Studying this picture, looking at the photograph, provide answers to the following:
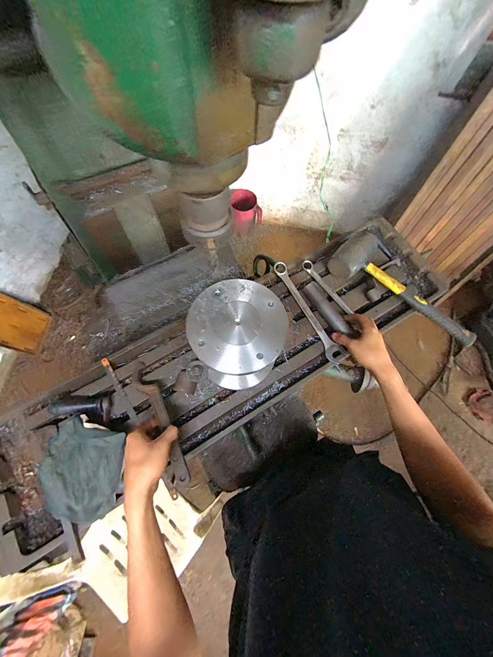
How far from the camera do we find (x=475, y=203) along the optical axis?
43.36 inches

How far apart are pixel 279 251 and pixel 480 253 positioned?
1037 mm

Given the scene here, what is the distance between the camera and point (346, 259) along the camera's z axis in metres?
0.607

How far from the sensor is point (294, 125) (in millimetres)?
1257

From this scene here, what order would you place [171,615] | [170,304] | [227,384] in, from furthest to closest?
[170,304] → [227,384] → [171,615]

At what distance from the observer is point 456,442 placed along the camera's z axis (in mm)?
1487

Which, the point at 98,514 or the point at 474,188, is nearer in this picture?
the point at 98,514

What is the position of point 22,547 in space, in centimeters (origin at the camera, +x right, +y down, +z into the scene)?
(-37.7, 36.8, 45.3)

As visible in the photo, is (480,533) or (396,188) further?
(396,188)

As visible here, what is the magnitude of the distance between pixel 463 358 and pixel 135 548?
1869 millimetres

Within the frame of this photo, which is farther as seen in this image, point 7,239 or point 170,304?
point 7,239

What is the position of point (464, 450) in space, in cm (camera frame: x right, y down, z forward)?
(118.8, 66.4, 146.8)

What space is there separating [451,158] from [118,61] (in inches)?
52.65

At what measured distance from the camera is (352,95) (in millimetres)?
1124

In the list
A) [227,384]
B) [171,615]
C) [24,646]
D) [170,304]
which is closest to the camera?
[171,615]

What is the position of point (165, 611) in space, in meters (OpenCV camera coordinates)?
(-0.099, 0.347, 0.330)

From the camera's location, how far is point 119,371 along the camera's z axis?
0.564 m

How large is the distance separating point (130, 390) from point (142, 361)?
63 millimetres

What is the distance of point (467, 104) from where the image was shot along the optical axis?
3.414ft

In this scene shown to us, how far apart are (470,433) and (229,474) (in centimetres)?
144.7

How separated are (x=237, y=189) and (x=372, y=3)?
89.0 centimetres

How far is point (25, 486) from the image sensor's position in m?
0.502

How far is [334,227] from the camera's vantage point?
1770 mm
